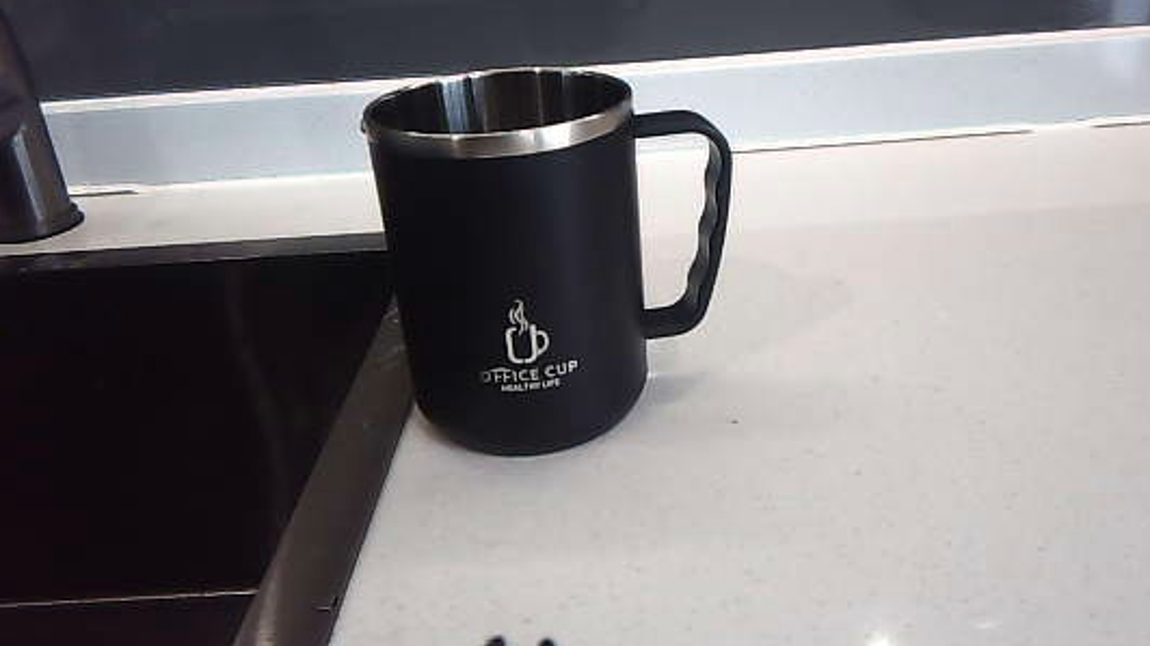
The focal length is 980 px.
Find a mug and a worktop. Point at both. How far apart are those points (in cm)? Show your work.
Mug: at (506, 260), depth ≈ 28.9 cm
Worktop: at (952, 433), depth ≈ 32.0 cm
Gap in the image plane ≈ 15.2 cm
Depth gap = 32.0 - 28.9 = 3.1 cm
Straight-line distance = √(gap in the image plane² + depth gap²) = √(15.2² + 3.1²) = 15.5 cm
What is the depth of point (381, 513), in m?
0.299
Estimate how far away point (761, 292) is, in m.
0.425
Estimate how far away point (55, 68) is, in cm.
59.4
